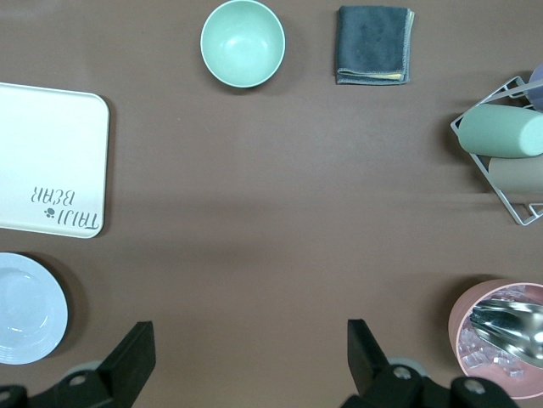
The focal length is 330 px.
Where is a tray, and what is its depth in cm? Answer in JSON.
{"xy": [53, 129], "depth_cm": 59.7}
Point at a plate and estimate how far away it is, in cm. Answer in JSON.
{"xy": [32, 301], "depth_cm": 63.4}
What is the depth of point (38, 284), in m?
0.621
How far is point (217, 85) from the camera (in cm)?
57.9
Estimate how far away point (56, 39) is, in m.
0.581
